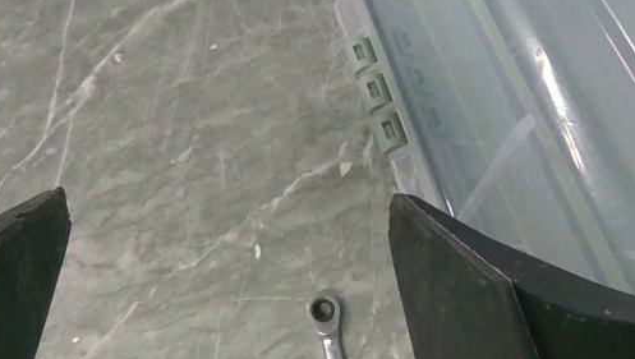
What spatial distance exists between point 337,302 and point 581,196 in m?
0.210

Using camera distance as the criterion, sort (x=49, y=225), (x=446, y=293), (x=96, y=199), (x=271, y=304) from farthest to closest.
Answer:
(x=96, y=199) > (x=271, y=304) > (x=49, y=225) > (x=446, y=293)

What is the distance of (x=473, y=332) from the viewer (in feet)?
0.326

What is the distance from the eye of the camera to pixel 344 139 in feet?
1.176

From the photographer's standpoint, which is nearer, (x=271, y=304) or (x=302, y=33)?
(x=271, y=304)

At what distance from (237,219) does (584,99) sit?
9.81 inches

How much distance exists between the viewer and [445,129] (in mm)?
210

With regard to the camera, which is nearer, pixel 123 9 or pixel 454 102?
pixel 454 102

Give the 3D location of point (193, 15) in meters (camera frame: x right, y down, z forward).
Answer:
(-0.094, -0.124, 0.405)

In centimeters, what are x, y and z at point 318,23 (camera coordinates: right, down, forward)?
(0.0, -11.0, 38.8)

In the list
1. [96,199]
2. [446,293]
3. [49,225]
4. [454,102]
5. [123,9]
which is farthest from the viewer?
[123,9]

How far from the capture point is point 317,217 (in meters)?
0.346

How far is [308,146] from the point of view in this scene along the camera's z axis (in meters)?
0.361

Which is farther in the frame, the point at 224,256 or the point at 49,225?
the point at 224,256

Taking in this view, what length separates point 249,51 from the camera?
1.275 feet

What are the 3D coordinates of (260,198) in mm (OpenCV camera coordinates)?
(-38, 12, 355)

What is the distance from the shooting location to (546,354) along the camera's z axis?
0.077 meters

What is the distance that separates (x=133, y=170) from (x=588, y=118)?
0.306 metres

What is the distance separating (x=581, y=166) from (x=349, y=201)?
216mm

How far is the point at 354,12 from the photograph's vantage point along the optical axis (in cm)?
25.5

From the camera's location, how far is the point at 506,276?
9.1 centimetres

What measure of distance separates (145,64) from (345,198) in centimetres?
18.2

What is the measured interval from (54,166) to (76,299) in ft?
0.325
